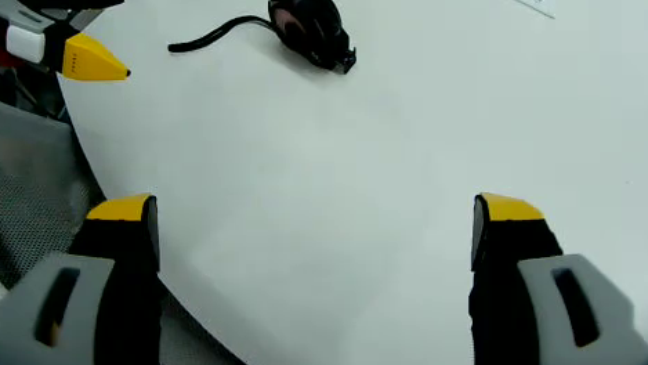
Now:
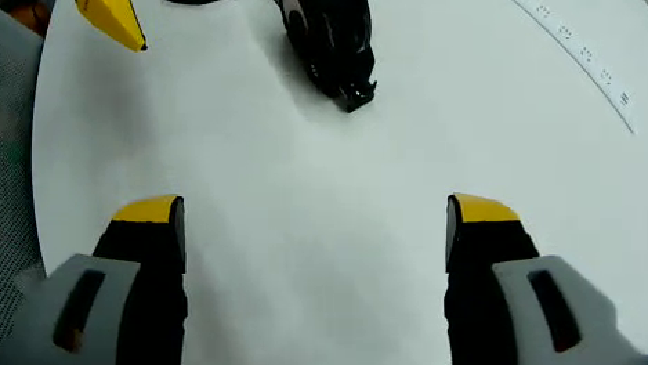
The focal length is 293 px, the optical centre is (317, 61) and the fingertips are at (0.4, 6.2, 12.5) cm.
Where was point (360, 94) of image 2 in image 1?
[348, 59]
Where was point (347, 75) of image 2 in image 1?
[336, 51]
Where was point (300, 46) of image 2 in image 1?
[299, 46]
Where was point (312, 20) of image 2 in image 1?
[306, 24]
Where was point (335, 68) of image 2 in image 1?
[328, 50]
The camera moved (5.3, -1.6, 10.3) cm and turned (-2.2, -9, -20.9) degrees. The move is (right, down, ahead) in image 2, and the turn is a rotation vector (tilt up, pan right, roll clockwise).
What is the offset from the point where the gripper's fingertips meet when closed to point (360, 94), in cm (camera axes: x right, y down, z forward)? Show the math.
In image 1: (348, 59)
Lens distortion: small
Corrected for the turn = (348, 59) rotated by (2.2, 9, 20.9) degrees = (395, 68)
Shift in x = 395 - 360 = 35 px
Pixels from centre = 395 - 317 = 78 px
Depth = (focal length * move right - pixels from centre * move ahead) / shift = (293 * 5.3 - 78 * 10.3) / 35 = (1552.9 - 803.4) / 35 = 749.5 / 35 = 21.4 cm
Right of the camera = (x - centre x) * depth / focal length = (360 - 317) * 21.4 / 293 = 3.1 cm
Down from the camera = (y - centre y) * depth / focal length = (94 - 61) * 21.4 / 293 = 2.4 cm
Offset = (right, down, depth) - fingertips = (3.1, 2.4, 21.4) - (0.4, 6.2, 12.5) = (2.7, -3.8, 8.9) cm
If I closed now, would that point be between the fingertips? no
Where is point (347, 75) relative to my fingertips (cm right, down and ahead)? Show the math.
In image 1: (336, 51)
Lens distortion: small
Corrected for the turn = (336, 51) rotated by (2.2, 9, 20.9) degrees = (387, 56)
Shift in x = 387 - 347 = 40 px
Pixels from centre = 387 - 317 = 70 px
Depth = (focal length * move right - pixels from centre * move ahead) / shift = (293 * 5.3 - 70 * 10.3) / 40 = (1552.9 - 721) / 40 = 831.9 / 40 = 20.8 cm
Right of the camera = (x - centre x) * depth / focal length = (347 - 317) * 20.8 / 293 = 2.1 cm
Down from the camera = (y - centre y) * depth / focal length = (75 - 61) * 20.8 / 293 = 1.0 cm
Offset = (right, down, depth) - fingertips = (2.1, 1.0, 20.8) - (0.4, 6.2, 12.5) = (1.7, -5.2, 8.3) cm
If I closed now, would that point be between the fingertips? no
